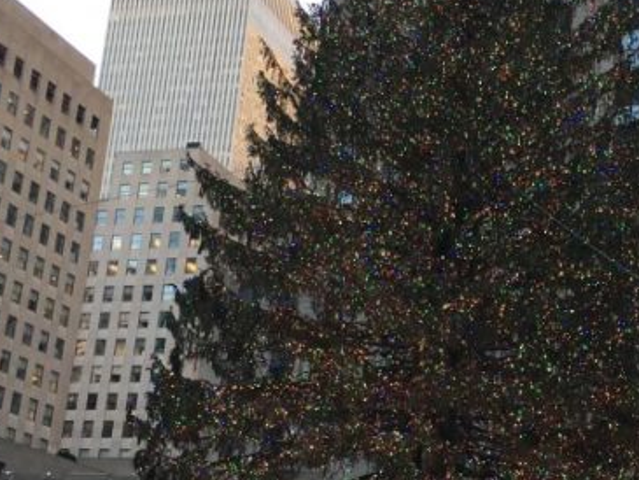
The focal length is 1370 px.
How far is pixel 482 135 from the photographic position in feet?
103

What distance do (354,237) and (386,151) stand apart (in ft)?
9.18

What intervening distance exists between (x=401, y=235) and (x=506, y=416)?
4652 mm

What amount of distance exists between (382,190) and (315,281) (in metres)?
2.75

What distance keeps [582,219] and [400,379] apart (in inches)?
217

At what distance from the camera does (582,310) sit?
30263mm

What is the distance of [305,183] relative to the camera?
119ft

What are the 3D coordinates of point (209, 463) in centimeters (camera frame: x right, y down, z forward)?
(-259, 528, 3273)

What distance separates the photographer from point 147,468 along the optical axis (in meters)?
35.9

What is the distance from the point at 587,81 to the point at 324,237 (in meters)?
7.80

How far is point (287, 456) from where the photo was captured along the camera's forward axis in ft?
100

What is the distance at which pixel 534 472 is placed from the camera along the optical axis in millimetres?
28410

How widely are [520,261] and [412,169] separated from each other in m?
3.69

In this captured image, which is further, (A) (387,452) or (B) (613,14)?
(B) (613,14)

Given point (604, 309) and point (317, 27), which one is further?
point (317, 27)

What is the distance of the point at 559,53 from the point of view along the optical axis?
3375cm

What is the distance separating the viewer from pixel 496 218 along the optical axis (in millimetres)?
30557

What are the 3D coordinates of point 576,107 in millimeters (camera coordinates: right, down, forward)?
(6173, -3189, 32759)

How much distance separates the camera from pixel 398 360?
31.1 meters

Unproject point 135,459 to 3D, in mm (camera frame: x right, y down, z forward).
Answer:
(-4857, 5855, 37060)
